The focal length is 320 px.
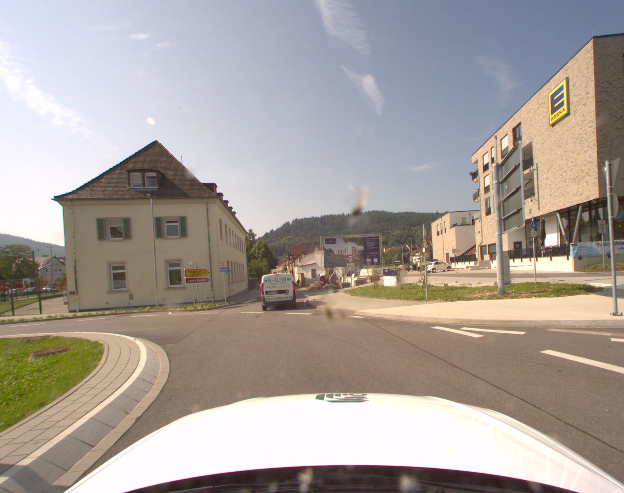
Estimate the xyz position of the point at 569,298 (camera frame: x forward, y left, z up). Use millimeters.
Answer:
(10354, -9144, -1806)

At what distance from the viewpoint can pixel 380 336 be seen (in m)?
7.28

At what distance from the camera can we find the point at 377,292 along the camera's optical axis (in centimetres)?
1762

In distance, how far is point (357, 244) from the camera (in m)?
33.5

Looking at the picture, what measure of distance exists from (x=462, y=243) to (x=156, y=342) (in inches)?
2301

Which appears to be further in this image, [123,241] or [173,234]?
[173,234]

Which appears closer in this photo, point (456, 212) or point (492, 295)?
point (492, 295)

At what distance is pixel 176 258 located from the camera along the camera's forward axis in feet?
87.4

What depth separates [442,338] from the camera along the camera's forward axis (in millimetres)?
6709

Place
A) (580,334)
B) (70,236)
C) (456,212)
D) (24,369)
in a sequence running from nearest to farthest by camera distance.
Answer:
(580,334) < (24,369) < (70,236) < (456,212)

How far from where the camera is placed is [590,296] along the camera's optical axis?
10439 millimetres

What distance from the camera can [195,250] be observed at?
26.9 meters

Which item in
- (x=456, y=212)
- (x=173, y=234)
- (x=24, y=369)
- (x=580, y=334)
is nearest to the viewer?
(x=580, y=334)

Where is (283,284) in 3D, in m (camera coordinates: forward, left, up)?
(15.61, 1.37, -1.87)

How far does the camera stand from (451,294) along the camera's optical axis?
1349 cm

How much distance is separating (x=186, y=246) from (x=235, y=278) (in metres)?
11.0

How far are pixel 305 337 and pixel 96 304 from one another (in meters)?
24.8

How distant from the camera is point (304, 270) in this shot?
71.8 m

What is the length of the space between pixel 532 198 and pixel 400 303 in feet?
94.5

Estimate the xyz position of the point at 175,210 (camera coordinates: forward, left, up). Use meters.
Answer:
(27.01, 10.94, 2.81)

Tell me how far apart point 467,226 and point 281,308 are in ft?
171

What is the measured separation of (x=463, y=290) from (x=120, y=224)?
25791mm

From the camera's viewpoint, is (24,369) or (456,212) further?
(456,212)
